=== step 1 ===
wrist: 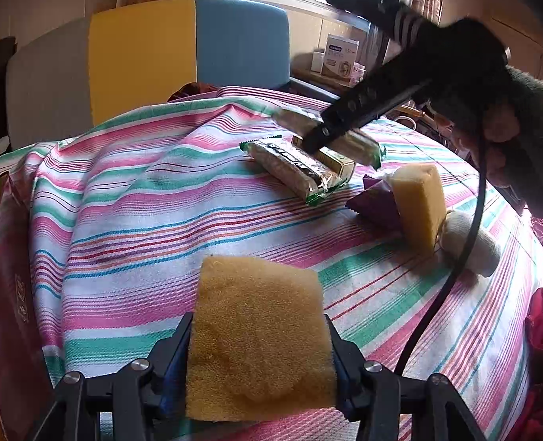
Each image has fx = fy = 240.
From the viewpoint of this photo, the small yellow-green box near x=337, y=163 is 22.5 cm away.
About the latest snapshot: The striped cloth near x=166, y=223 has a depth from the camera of 16.2 cm.
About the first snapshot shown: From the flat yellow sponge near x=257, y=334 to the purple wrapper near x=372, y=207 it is 15.7 cm.
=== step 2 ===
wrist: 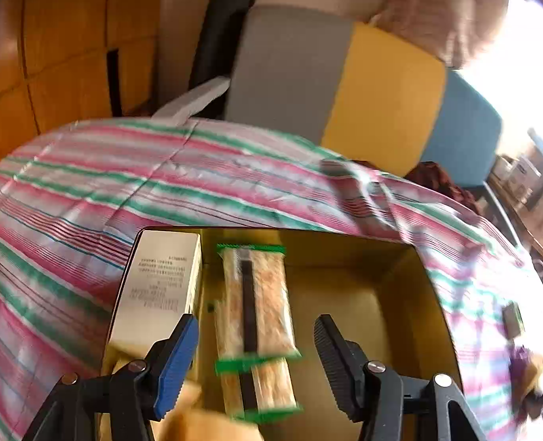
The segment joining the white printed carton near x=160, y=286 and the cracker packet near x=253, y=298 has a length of 6.7 cm.
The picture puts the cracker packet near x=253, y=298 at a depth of 16.9 cm.
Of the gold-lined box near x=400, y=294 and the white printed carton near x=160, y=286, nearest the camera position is the white printed carton.
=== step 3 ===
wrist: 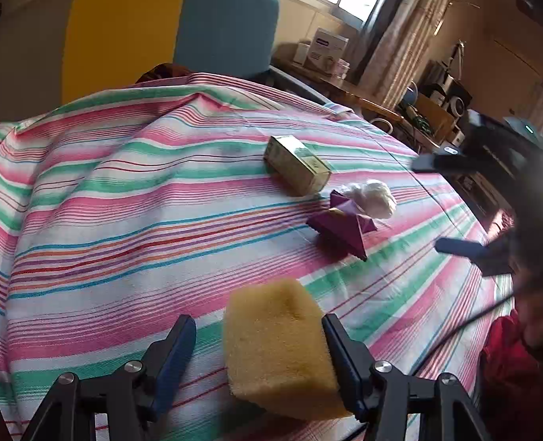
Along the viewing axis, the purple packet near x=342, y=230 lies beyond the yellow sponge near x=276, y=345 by 10.0 cm.
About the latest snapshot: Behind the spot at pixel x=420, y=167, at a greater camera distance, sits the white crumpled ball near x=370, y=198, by 7.1 cm.
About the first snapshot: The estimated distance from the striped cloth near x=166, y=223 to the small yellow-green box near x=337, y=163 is 16.1 cm.
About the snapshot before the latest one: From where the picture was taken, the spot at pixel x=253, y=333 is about 15.0 cm away.
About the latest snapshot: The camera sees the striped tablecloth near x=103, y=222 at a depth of 13.9 cm.
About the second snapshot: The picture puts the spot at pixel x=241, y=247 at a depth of 20.4 cm.
